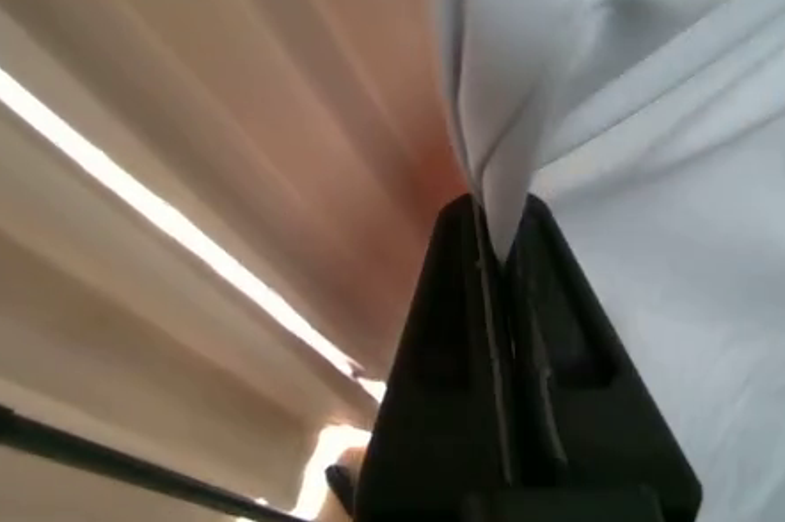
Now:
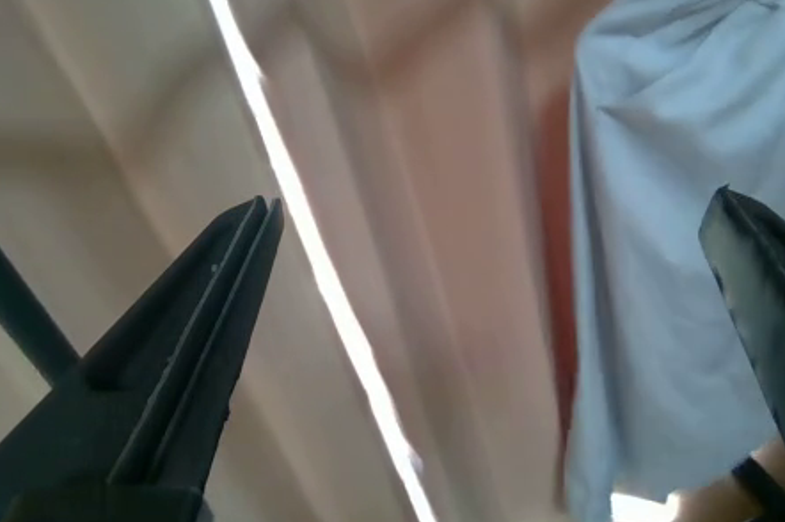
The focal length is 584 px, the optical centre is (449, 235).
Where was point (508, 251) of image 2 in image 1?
[290, 93]
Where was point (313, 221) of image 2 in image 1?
[51, 121]
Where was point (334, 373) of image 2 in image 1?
[164, 259]
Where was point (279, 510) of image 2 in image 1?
[184, 390]
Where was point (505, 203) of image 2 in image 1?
[262, 45]
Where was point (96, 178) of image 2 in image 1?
out of view
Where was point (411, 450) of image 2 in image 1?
[279, 302]
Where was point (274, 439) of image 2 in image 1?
[146, 333]
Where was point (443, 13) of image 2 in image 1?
out of view
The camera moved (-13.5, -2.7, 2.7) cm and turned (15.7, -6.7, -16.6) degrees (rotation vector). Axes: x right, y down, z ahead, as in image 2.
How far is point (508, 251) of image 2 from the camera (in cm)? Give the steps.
In image 1: (290, 93)
Lens distortion: small
Without the rotation = (290, 93) rotated by (-15.7, 6.7, 16.6) degrees = (387, 228)
Parallax in x = 387 − 508 = -121 px
Pixels from centre = 387 − 449 = -62 px
Depth = (focal length × move right − pixels from centre × move ahead) / parallax = (584 × (-13.5) − (-62) × 2.7) / (-121) = (-7884 − (-167.4)) / (-121) = -7716.6 / (-121) = 63.8 cm
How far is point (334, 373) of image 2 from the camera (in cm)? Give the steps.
In image 1: (164, 259)
Lens distortion: small
Without the rotation = (164, 259) rotated by (-15.7, 6.7, 16.6) degrees = (219, 344)
Parallax in x = 219 − 334 = -115 px
Pixels from centre = 219 − 449 = -230 px
Depth = (focal length × move right − pixels from centre × move ahead) / parallax = (584 × (-13.5) − (-230) × 2.7) / (-115) = (-7884 − (-621)) / (-115) = -7263 / (-115) = 63.2 cm
